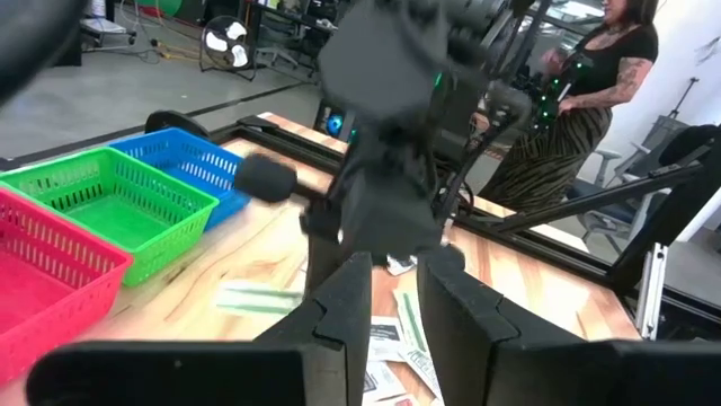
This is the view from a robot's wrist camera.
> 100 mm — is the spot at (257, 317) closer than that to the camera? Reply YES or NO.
NO
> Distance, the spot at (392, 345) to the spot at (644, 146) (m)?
4.32 m
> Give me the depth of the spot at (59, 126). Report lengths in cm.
207 cm
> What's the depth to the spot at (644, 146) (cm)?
359 cm
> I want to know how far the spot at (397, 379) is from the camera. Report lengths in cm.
33 cm
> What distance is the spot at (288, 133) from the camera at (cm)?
72 cm
